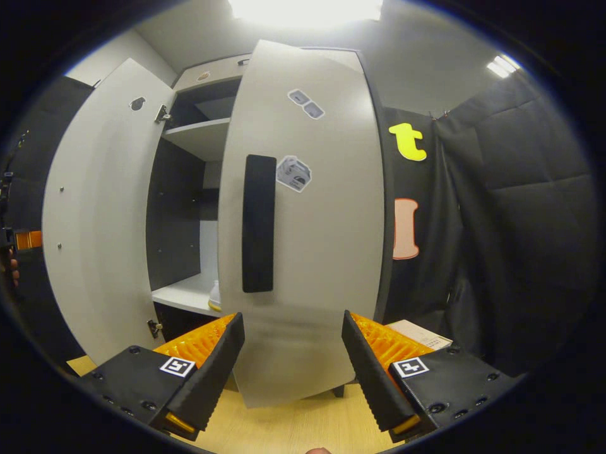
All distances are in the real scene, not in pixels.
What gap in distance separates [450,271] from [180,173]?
123.4 centimetres

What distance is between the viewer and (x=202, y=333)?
0.098 meters

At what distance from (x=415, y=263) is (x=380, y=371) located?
976 millimetres

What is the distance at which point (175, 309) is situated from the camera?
16.42 inches

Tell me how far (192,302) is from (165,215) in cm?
25.8

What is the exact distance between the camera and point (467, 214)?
2.359 feet

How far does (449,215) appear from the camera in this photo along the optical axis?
0.832 m

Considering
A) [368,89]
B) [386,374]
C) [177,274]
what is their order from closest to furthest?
1. [386,374]
2. [368,89]
3. [177,274]

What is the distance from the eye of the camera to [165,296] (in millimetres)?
355

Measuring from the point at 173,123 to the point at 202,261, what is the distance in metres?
0.503

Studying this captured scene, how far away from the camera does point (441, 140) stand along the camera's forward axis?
0.852 meters

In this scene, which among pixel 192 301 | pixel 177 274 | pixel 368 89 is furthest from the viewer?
pixel 177 274

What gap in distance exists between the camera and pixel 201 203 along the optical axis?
2.023ft

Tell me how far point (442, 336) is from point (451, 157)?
3.492ft

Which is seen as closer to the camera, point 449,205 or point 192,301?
point 192,301

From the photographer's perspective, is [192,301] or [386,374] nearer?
[386,374]

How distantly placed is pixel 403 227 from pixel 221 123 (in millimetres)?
884

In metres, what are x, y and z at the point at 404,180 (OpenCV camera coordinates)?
(0.509, -0.266, 0.901)

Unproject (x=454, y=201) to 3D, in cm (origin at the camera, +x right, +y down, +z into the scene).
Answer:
(77.7, -15.4, 81.6)

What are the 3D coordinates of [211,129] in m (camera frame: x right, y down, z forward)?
(-0.214, -0.266, 0.393)

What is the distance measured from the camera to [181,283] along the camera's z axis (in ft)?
1.521

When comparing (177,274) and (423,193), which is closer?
(177,274)

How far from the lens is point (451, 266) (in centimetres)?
81.0
